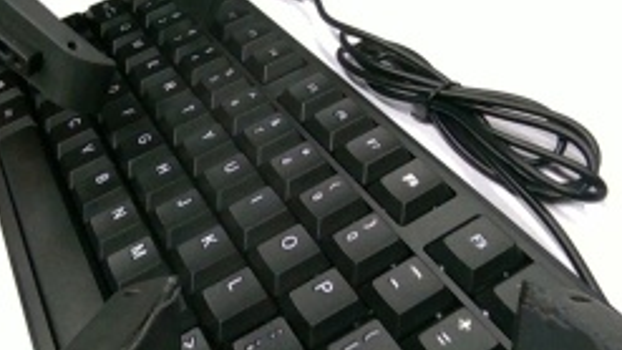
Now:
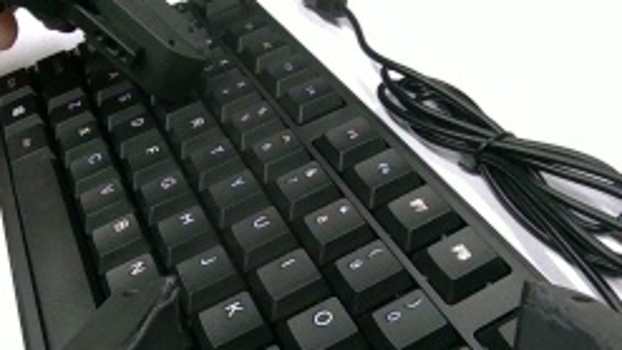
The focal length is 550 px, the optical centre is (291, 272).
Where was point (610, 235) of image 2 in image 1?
[548, 167]
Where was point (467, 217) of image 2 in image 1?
[416, 153]
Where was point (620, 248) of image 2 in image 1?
[556, 177]
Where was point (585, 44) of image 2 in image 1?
[527, 5]
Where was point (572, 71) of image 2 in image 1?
[515, 30]
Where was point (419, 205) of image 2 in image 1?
[373, 143]
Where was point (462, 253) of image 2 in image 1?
[411, 180]
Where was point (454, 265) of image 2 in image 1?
[405, 191]
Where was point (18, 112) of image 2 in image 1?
out of view
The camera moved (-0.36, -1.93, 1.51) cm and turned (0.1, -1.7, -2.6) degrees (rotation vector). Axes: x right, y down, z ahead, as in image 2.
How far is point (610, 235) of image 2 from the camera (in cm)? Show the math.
In image 1: (548, 167)
Lens distortion: small
Corrected for the turn = (548, 167) rotated by (-0.1, 1.7, 2.6) degrees = (573, 179)
Disparity in y = 179 - 235 = -56 px
Pixels from centre = 179 - 272 = -93 px
Depth = (focal length × move down - pixels from centre × move ahead) / disparity = (550 × (-1.93) - (-93) × 1.51) / (-56) = (-1061.5 - (-140.43)) / (-56) = -921.07 / (-56) = 16.4 cm
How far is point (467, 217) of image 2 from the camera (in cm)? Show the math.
In image 1: (416, 153)
Lens distortion: small
Corrected for the turn = (416, 153) rotated by (-0.1, 1.7, 2.6) degrees = (439, 159)
Disparity in y = 159 - 217 = -58 px
Pixels from centre = 159 - 272 = -113 px
Depth = (focal length × move down - pixels from centre × move ahead) / disparity = (550 × (-1.93) - (-113) × 1.51) / (-58) = (-1061.5 - (-170.63)) / (-58) = -890.87 / (-58) = 15.4 cm
